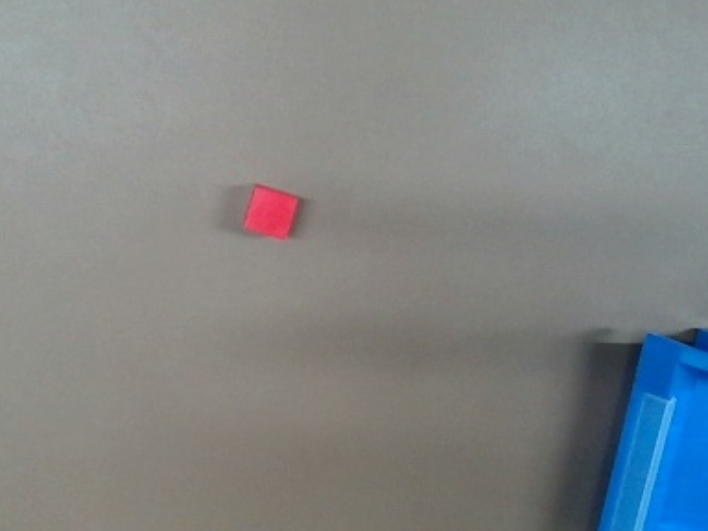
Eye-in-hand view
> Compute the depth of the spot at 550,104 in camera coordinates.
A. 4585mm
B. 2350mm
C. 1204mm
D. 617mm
D.
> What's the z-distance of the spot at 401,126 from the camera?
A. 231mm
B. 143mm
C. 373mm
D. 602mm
D.
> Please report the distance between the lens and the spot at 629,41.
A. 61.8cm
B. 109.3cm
A.
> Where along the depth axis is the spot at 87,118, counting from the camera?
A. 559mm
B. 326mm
A.
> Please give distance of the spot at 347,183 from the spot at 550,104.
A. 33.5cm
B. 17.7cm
B.
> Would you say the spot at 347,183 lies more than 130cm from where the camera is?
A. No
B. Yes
A.
